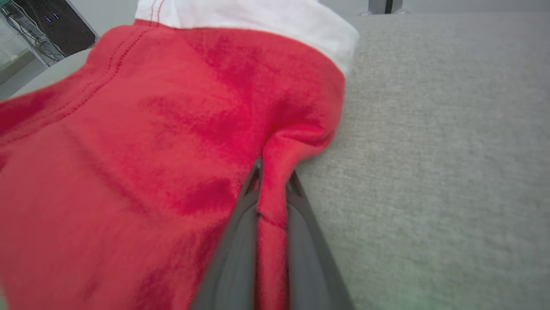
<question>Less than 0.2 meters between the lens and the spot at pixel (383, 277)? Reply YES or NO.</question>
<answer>YES</answer>
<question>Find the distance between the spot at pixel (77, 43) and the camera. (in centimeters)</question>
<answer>138.9 centimeters</answer>
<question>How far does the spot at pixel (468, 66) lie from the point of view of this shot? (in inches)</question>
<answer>4.8 inches</answer>
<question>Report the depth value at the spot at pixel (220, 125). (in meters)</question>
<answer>0.102 meters</answer>
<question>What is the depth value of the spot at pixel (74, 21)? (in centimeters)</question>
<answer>131.7 centimeters</answer>
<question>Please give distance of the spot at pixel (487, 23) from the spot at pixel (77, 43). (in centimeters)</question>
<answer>206.4 centimeters</answer>
